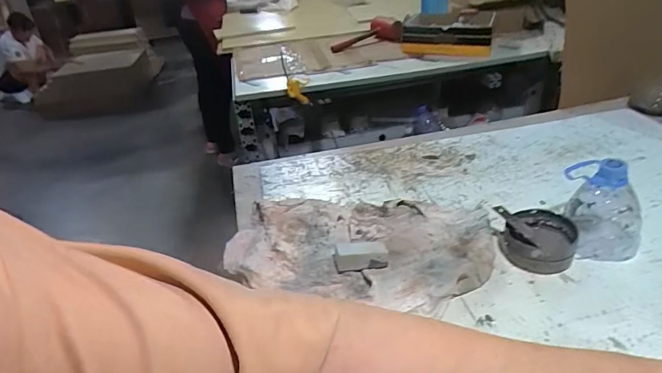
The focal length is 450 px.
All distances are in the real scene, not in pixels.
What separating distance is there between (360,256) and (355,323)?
375 mm

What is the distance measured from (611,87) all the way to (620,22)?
173 millimetres

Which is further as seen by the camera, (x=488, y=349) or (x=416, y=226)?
(x=416, y=226)

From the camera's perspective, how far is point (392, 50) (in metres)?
1.697

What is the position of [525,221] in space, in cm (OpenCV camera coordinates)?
(28.3, 5.1, 65.1)

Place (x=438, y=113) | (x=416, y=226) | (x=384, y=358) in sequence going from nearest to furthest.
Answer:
(x=384, y=358), (x=416, y=226), (x=438, y=113)

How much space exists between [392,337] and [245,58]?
2192 millimetres

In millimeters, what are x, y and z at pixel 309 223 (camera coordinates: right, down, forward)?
(-33, 58, 703)

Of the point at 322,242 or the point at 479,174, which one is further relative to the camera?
the point at 479,174

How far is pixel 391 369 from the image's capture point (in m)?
0.233

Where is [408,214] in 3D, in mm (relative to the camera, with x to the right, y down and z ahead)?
(119, 44, 686)

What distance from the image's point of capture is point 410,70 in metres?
1.590

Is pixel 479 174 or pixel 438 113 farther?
pixel 438 113

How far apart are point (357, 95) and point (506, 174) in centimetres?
111.6

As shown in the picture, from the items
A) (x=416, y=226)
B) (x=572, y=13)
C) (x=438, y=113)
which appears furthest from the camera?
(x=438, y=113)

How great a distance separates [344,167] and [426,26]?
3.173ft

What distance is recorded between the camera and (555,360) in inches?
9.68

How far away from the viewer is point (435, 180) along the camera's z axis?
2.706ft

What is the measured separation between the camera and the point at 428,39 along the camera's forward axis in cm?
157.6

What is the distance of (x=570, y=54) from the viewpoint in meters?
1.038

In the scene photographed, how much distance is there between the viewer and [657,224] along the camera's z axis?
66.2 cm

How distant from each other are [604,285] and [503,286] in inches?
4.90

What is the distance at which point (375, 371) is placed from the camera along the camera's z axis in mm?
230
